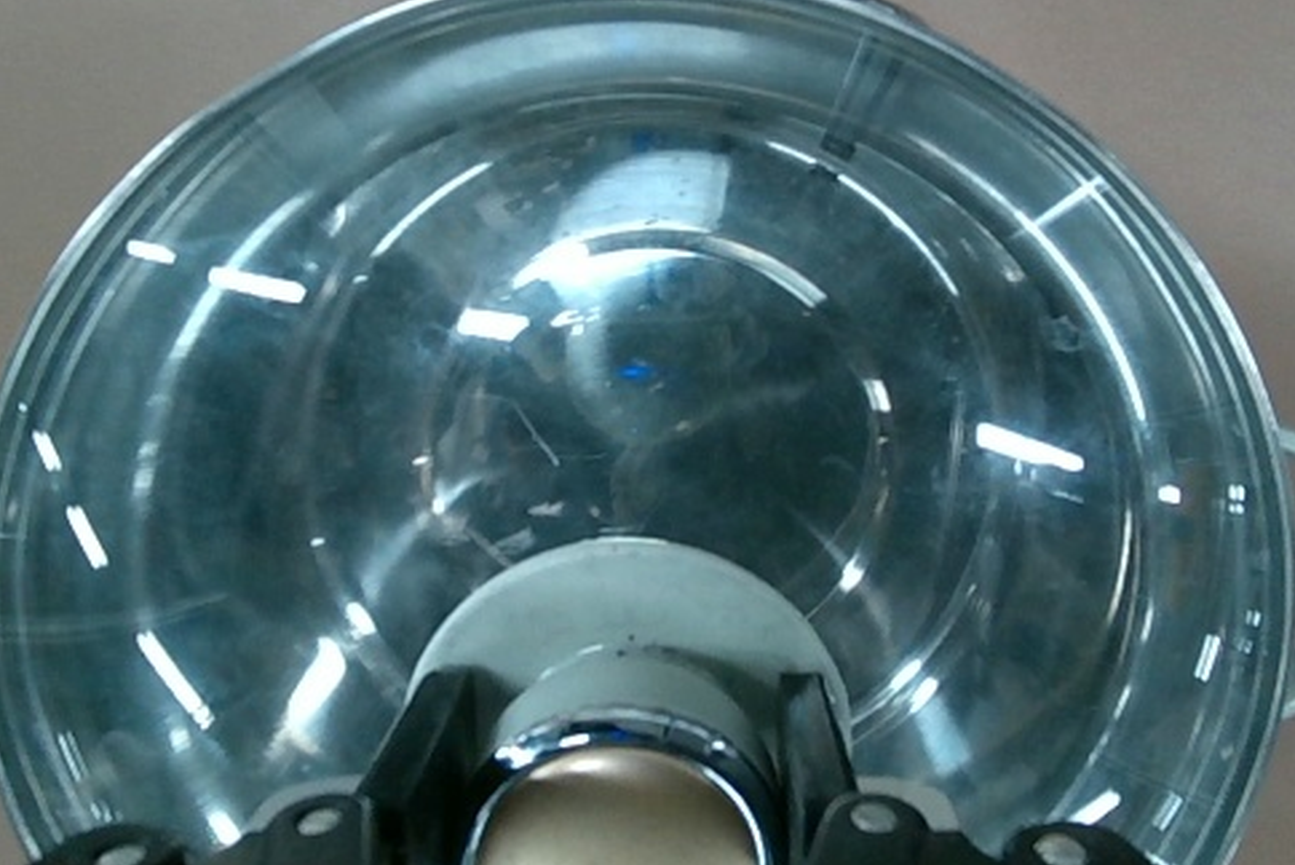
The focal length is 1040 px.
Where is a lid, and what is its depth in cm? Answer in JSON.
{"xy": [675, 250], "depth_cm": 24.0}
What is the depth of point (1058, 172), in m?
0.198
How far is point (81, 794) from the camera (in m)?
0.203
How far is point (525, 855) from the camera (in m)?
0.141
